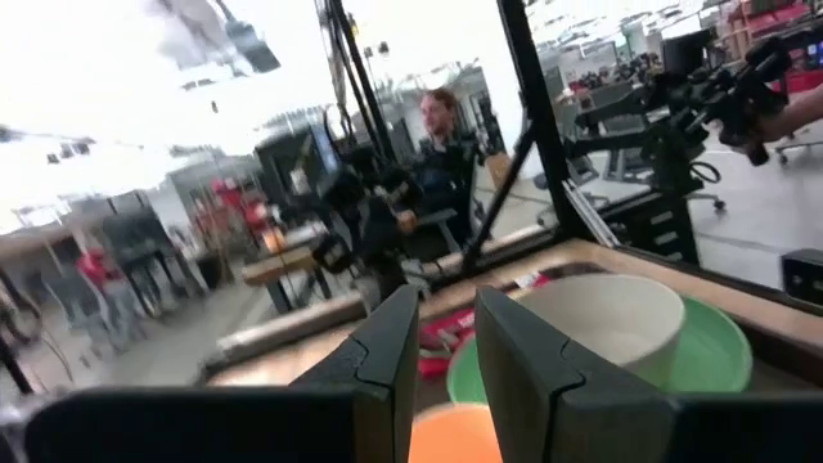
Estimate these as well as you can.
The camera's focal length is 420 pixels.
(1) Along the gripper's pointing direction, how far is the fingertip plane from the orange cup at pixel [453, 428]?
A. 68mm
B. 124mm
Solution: B. 124mm
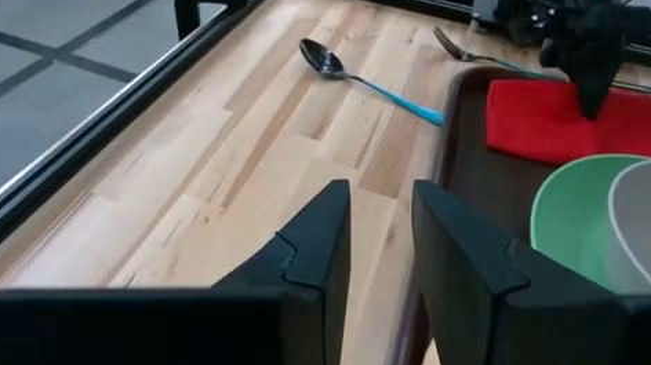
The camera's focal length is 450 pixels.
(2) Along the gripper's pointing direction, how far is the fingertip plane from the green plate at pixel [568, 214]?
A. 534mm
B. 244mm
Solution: B. 244mm
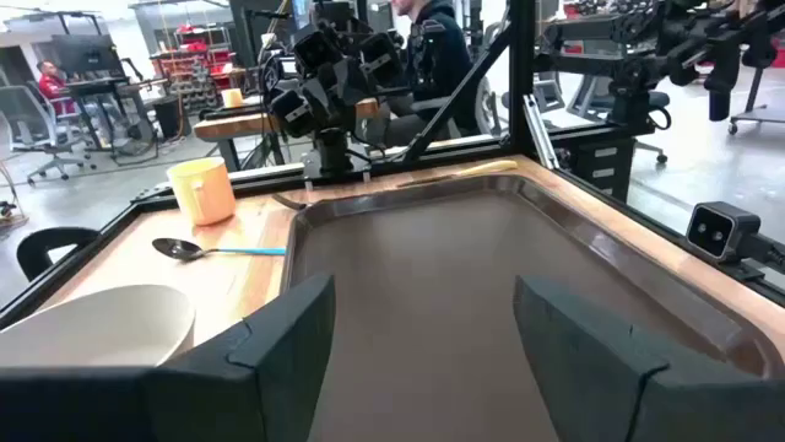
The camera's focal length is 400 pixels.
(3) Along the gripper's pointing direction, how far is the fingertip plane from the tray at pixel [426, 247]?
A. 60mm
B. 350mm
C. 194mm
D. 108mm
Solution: B. 350mm
